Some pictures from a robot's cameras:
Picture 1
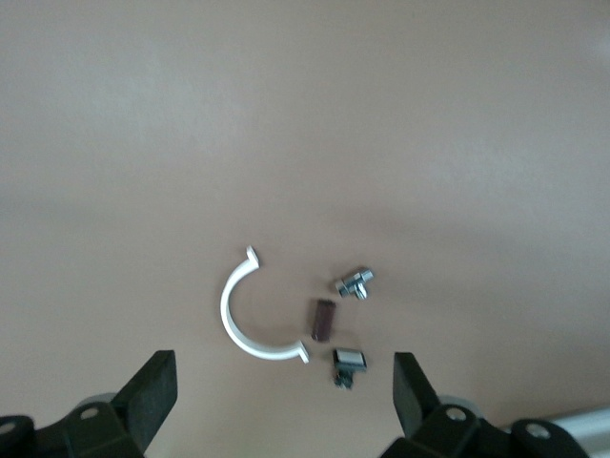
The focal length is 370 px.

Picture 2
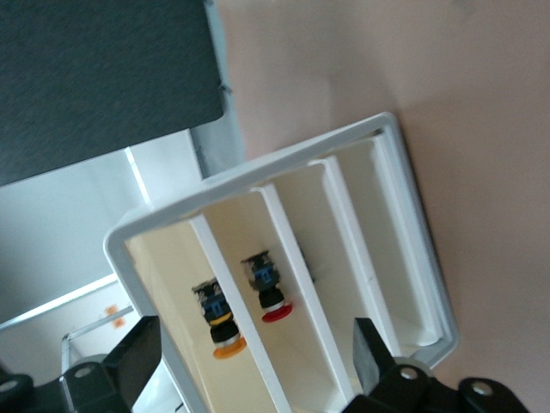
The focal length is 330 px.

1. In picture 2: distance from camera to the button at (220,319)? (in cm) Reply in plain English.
Roughly 33.3 centimeters from the viewpoint.
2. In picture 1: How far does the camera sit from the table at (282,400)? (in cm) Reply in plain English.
It's 61.7 centimeters away.
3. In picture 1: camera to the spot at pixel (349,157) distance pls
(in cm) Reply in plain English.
54.3 centimeters or so.
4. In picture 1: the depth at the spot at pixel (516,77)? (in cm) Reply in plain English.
Close to 53.4 centimeters.
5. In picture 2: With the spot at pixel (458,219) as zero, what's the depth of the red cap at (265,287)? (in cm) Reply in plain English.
The gap is 5.6 centimeters.
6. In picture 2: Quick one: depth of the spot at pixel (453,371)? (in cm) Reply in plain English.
42.0 centimeters or so.
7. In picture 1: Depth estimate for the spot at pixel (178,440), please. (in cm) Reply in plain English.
62.2 centimeters, roughly.
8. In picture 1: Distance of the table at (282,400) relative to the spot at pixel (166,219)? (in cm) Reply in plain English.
About 35.2 centimeters apart.
